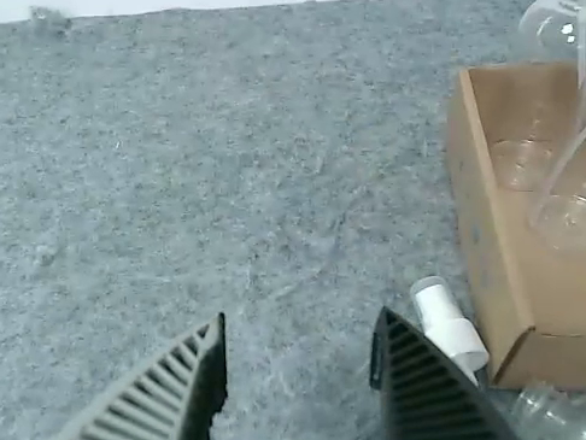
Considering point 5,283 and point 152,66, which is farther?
point 152,66

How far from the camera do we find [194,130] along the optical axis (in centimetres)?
34.6

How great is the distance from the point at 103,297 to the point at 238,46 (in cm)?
22.3

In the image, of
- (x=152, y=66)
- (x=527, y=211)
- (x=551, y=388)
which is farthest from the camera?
(x=152, y=66)

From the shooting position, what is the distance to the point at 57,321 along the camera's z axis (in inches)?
10.26

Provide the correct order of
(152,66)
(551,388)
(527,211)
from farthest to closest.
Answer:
1. (152,66)
2. (527,211)
3. (551,388)

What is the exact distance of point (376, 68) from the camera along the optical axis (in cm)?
38.0

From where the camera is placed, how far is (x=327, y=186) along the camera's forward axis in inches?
12.16

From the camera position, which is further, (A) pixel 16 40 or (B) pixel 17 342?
(A) pixel 16 40

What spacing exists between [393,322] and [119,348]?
165 mm

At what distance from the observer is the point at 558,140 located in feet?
0.995

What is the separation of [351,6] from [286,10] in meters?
0.051

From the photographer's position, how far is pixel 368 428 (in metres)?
0.220

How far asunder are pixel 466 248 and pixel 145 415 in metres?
0.207

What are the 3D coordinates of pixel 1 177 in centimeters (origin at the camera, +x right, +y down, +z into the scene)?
(-17.6, -2.5, 32.9)

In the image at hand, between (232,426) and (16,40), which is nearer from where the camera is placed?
(232,426)

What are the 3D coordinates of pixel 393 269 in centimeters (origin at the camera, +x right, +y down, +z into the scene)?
(5.0, 2.5, 26.9)

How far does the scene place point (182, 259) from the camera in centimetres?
28.0

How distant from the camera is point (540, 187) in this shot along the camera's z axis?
0.297 metres

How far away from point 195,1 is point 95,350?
302 millimetres

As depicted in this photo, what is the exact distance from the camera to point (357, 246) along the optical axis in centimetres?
28.0

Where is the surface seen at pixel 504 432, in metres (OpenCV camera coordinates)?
(0.034, 0.034, 0.087)

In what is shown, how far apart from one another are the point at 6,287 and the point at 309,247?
0.156m
